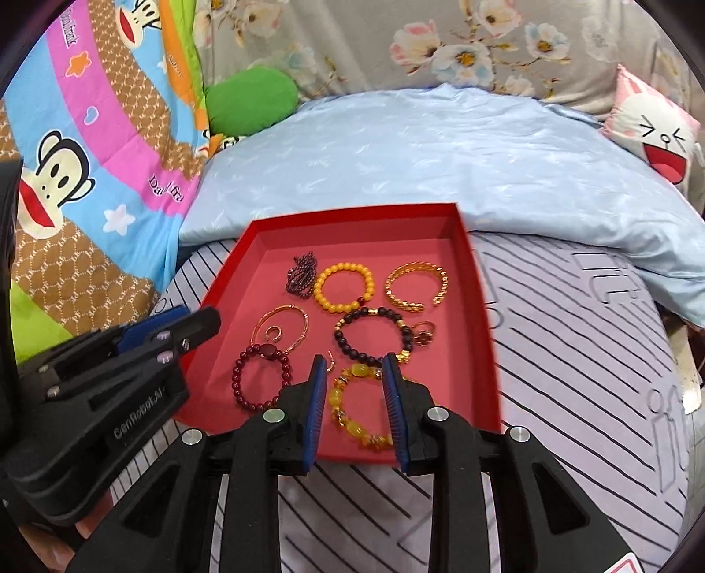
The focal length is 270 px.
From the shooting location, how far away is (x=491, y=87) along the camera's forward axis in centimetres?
66.5

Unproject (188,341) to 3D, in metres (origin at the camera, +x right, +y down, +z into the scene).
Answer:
(-0.081, 0.022, 0.116)

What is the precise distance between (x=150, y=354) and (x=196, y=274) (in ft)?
0.988

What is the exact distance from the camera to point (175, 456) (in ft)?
0.176

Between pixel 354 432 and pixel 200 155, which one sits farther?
pixel 200 155

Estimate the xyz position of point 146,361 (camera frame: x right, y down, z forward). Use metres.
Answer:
(-0.079, 0.024, 0.079)

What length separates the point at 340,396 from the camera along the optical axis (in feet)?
0.631

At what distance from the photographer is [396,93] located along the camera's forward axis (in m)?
0.717

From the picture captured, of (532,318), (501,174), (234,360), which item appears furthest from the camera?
(501,174)

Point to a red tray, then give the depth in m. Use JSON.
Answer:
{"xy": [247, 247], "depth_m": 0.298}

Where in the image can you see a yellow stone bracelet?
(357, 406)

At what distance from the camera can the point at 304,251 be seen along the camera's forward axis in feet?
1.051

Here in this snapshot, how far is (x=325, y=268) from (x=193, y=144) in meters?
0.564

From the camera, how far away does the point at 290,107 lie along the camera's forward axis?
77.4 centimetres

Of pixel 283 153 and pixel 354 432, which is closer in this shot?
pixel 354 432

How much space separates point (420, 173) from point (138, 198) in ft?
1.604

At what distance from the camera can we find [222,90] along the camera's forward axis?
0.648 meters

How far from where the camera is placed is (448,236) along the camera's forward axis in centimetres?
28.7

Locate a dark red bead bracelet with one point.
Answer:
(260, 379)

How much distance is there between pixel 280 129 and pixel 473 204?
0.647 m
